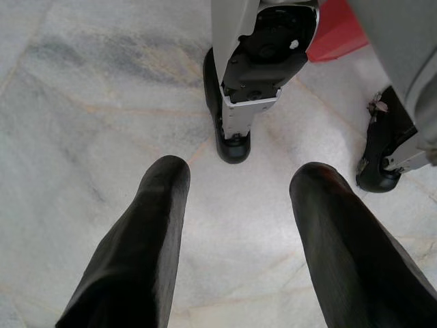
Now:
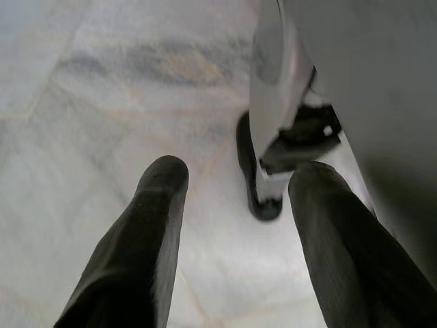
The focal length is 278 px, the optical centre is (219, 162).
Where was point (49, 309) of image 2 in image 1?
[20, 295]
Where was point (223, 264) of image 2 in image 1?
[194, 260]
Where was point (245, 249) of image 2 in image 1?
[216, 248]
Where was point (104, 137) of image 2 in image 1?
[78, 130]
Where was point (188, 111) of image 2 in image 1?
[168, 111]
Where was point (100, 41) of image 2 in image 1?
[75, 27]
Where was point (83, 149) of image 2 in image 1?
[56, 141]
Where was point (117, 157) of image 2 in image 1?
[91, 152]
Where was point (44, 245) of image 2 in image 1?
[15, 234]
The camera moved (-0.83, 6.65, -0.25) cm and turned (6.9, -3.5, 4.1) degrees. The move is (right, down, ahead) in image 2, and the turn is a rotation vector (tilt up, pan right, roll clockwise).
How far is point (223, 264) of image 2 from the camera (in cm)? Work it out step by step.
In image 1: (194, 260)
Lens distortion: small
Without the rotation = (194, 260) rotated by (-6.9, 3.5, -4.1) degrees = (219, 300)
Shift in y = 300 − 264 = 36 px
Pixels from centre = 300 − 162 = 138 px
Depth = (focal length × move down − pixels from centre × move ahead) ÷ shift = (278 × 6.65 − 138 × (-0.25)) ÷ 36 = (1848.7 − (-34.5)) ÷ 36 = 1883.2 ÷ 36 = 52.3 cm
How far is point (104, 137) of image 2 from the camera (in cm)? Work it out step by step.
In image 1: (78, 130)
Lens distortion: small
Without the rotation = (78, 130) rotated by (-6.9, 3.5, -4.1) degrees = (99, 173)
Shift in y = 173 − 137 = 36 px
Pixels from centre = 173 − 162 = 11 px
Depth = (focal length × move down − pixels from centre × move ahead) ÷ shift = (278 × 6.65 − 11 × (-0.25)) ÷ 36 = (1848.7 − (-2.75)) ÷ 36 = 1851.45 ÷ 36 = 51.4 cm
